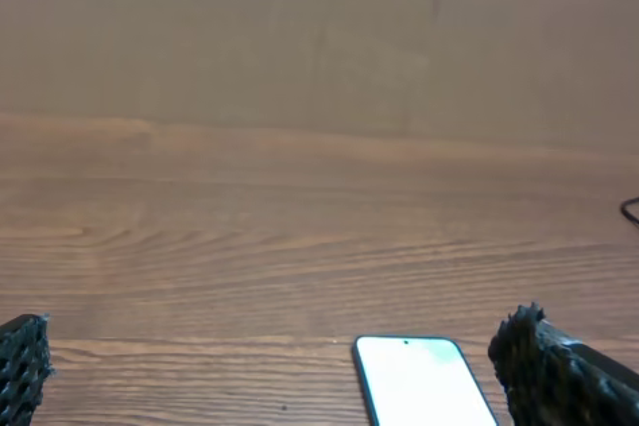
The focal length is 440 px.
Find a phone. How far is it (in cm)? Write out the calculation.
Location: (418, 384)
Opposite edges: (361, 380), (475, 380)
Apparent span = 475 − 361 = 114 px
Physical span ≈ 7.7 cm
Distance from the camera = focal length × physical span ÷ apparent span = 440 × 7.7 ÷ 114 = 29.7 cm
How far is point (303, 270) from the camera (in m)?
0.371
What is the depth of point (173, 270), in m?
0.352
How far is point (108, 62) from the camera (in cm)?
57.0
